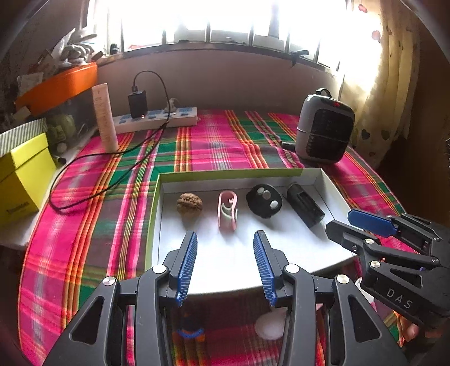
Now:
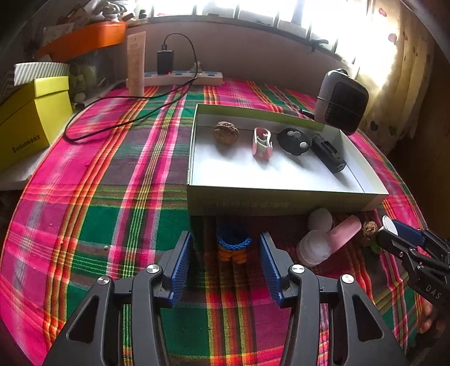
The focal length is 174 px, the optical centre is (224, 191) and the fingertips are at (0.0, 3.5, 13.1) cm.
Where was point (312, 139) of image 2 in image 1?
[287, 190]
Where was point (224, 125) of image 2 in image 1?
[186, 199]
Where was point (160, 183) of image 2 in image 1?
[132, 269]
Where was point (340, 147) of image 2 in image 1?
[321, 188]
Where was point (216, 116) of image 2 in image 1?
[181, 184]
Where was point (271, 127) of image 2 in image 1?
[242, 184]
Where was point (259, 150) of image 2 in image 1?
[224, 221]
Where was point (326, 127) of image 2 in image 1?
[305, 170]
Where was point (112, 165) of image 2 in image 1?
[92, 246]
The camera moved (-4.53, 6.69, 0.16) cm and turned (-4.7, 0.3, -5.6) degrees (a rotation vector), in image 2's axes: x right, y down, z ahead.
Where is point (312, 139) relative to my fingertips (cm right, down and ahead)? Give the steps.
Same point in image 1: (287, 190)
Lens distortion: too large to triangulate
Estimated depth ≈ 22.8 cm
Right of the camera ≈ 13.0 cm
Down from the camera ≈ -7.8 cm
From the fingertips = (right, down, depth) - fingertips = (13.0, -7.8, 22.8) - (0.0, 3.5, 13.1) = (13.0, -11.3, 9.7) cm
Would closing now pinch that exact spot? no
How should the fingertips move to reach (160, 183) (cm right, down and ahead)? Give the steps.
Same point in image 1: (132, 269)
Lens distortion: too large to triangulate
Estimated depth ≈ 15.7 cm
Right of the camera ≈ -6.1 cm
Down from the camera ≈ -0.7 cm
From the fingertips = (right, down, depth) - fingertips = (-6.1, -0.7, 15.7) - (0.0, 3.5, 13.1) = (-6.1, -4.2, 2.6) cm
Would closing now pinch that exact spot? no
